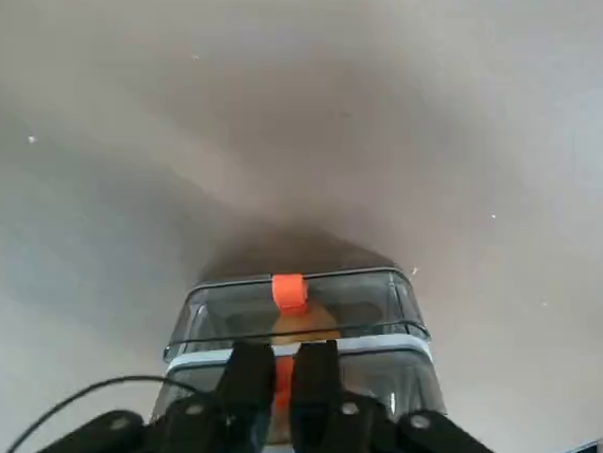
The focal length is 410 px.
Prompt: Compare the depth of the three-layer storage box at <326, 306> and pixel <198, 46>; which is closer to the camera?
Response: Pixel <198, 46>

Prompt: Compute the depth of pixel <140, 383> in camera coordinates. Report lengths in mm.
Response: 297 mm

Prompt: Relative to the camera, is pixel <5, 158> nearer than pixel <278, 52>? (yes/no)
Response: No

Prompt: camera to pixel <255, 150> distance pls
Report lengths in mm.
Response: 192 mm

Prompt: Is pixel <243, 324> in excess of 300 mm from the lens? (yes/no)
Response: No

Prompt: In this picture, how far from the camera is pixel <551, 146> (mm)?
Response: 186 mm

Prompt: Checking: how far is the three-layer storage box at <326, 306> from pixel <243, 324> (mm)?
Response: 43 mm

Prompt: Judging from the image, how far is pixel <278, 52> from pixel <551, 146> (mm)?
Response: 131 mm

